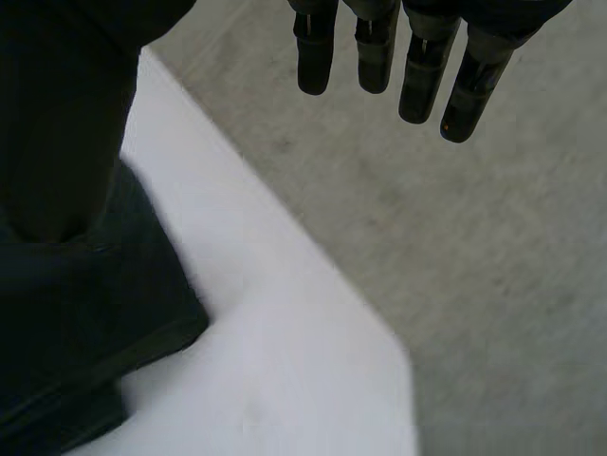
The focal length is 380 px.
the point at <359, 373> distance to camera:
50.3 cm
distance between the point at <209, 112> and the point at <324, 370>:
47.4 cm
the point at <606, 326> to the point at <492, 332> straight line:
16.8 cm
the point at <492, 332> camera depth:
64.6 cm
